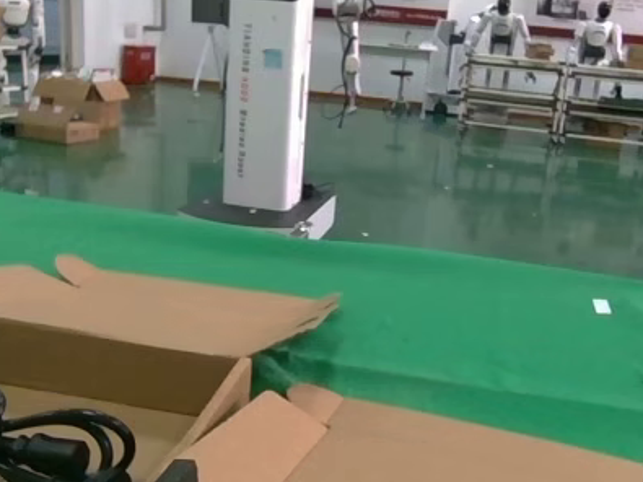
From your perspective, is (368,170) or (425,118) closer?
(368,170)

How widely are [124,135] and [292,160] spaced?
2.85 metres

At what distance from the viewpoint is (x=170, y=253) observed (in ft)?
2.55

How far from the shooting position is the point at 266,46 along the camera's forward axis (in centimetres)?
248.6

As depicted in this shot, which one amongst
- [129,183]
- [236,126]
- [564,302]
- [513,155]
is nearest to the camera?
[564,302]

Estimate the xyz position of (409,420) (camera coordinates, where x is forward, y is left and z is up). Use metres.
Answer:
(0.467, -0.064, -0.131)

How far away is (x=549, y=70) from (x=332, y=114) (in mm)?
2034

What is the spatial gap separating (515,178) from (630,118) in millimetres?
1770

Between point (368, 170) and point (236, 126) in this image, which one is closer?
point (236, 126)

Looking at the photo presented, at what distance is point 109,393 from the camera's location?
0.48 meters

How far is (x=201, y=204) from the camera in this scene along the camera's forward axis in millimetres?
2709

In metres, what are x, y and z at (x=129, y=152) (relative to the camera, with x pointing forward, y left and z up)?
(4.595, 1.350, 0.631)

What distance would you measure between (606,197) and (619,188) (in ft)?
1.06

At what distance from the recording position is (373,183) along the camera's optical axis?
4.18 m

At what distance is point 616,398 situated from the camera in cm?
51.1

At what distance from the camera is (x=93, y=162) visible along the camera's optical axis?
432.8 cm

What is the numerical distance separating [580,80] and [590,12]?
32.19 inches

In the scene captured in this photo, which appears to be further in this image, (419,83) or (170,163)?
(419,83)

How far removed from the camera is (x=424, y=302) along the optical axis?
26.41 inches

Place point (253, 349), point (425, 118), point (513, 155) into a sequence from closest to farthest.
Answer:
point (253, 349), point (513, 155), point (425, 118)

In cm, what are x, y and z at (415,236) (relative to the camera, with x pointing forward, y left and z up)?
(330.3, -49.3, 2.3)

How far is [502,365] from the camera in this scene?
553 mm

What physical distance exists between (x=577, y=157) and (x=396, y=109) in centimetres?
195.4
